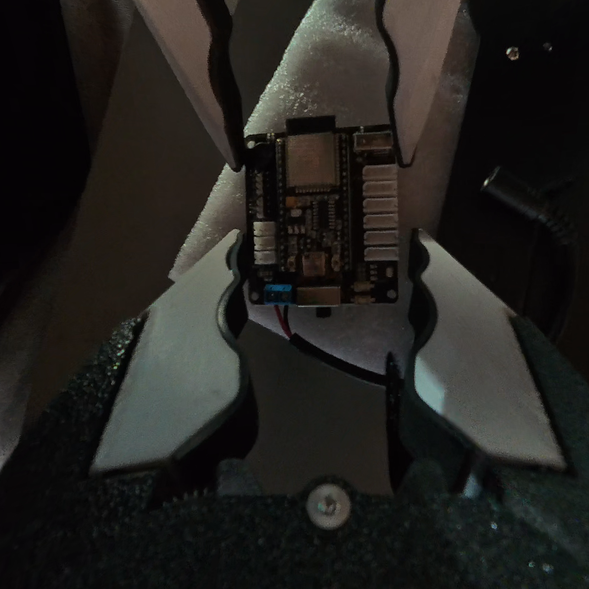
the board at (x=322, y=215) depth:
5.3 inches.
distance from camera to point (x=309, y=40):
6.0 inches.
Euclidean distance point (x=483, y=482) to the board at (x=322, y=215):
3.8 inches.
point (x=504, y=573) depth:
1.8 inches.
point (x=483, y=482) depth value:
2.4 inches.
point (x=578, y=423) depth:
2.5 inches.
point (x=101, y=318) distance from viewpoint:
6.5 inches.
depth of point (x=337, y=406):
6.1 inches.
